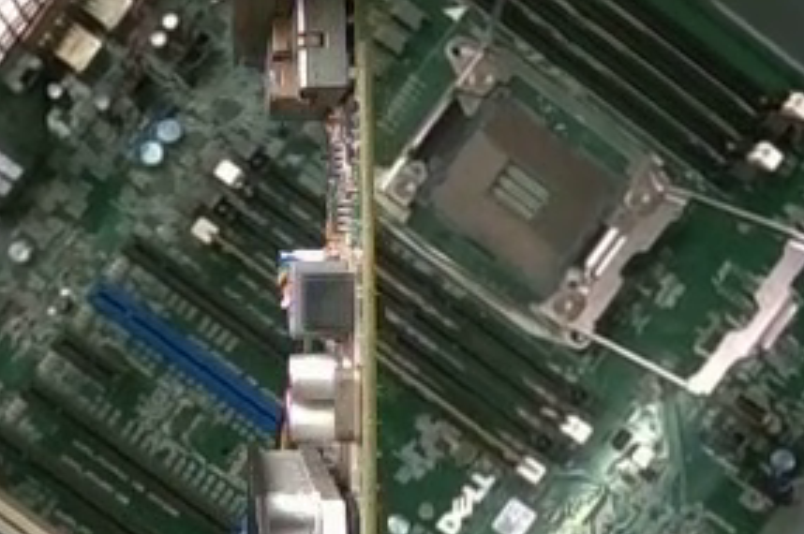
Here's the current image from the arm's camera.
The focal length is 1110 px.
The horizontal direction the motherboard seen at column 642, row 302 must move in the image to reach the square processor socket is left.
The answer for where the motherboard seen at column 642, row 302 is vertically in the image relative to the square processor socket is down.
